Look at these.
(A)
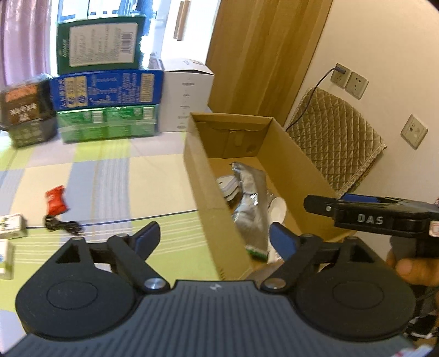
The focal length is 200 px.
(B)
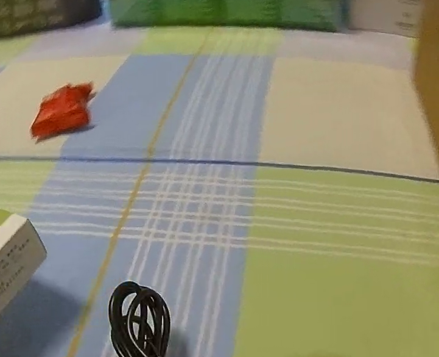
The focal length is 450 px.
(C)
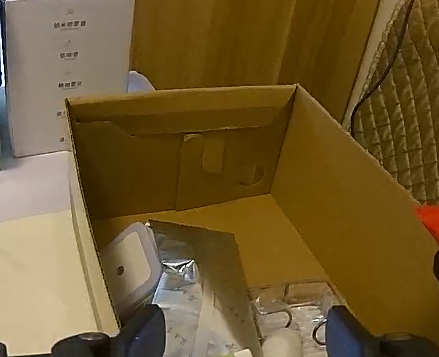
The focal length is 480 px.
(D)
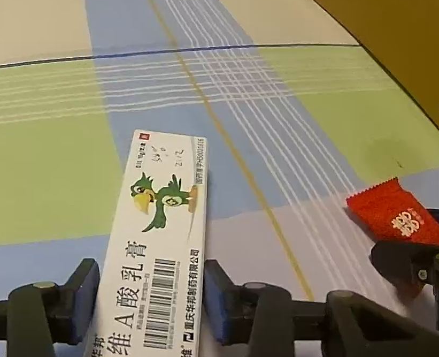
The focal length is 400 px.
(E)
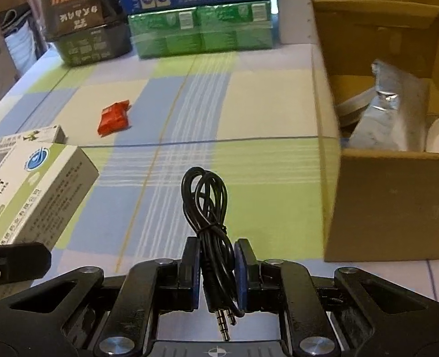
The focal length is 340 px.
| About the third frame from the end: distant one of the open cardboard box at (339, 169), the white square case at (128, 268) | the open cardboard box |
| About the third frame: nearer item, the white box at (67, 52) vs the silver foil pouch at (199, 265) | the silver foil pouch |
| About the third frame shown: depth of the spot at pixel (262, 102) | 42.4 cm |
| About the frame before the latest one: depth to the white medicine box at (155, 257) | 14.5 cm |
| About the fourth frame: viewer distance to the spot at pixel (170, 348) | 12.4 cm |
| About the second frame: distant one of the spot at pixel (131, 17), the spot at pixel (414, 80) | the spot at pixel (131, 17) |
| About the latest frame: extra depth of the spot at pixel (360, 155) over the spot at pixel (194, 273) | 9.9 cm |
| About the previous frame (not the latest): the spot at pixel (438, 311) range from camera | 14.0 cm |
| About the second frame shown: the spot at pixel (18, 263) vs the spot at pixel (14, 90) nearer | the spot at pixel (18, 263) |
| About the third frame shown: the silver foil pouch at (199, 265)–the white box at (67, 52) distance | 26.6 cm |
